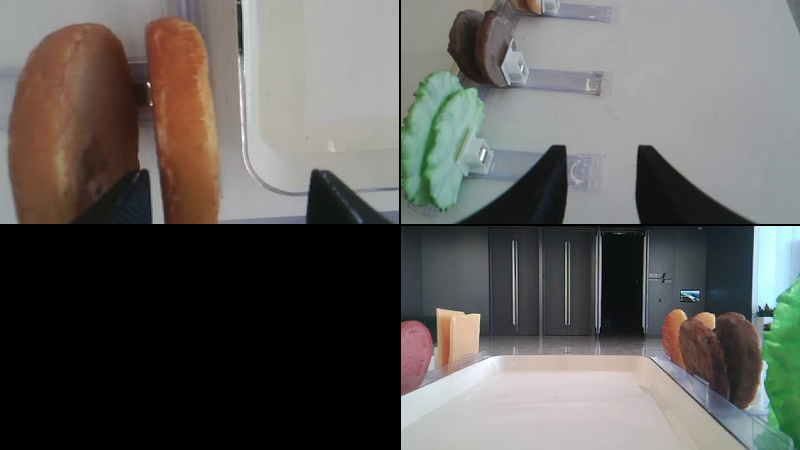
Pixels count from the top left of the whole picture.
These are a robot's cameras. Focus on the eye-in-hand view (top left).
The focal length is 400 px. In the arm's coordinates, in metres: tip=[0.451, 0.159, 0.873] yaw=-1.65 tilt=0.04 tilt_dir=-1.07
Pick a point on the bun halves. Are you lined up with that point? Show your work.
Bun halves: at (182, 136)
Spot straight below the gripper: (230, 183)
Offset right in the picture ≈ -0.014 m
Offset up in the picture ≈ 0.016 m
Picture right, in the arm's axes = (cos(yaw), sin(yaw)) = (cos(-1.65), sin(-1.65)) = (-0.079, -0.997)
Picture up, in the arm's axes = (-sin(yaw), cos(yaw)) = (0.997, -0.079)
Move = offset right * picture right + offset up * picture up = -0.014 * (-0.079, -0.997) + 0.016 * (0.997, -0.079) = (0.017, 0.013) m
New position = tip + move = (0.451, 0.159) + (0.017, 0.013) = (0.468, 0.172) m
Distance to move = sqrt(0.017^2 + 0.013^2) = 0.021 m
Lined up (within 0.02 m)? 0.021 >= 0.02, so no
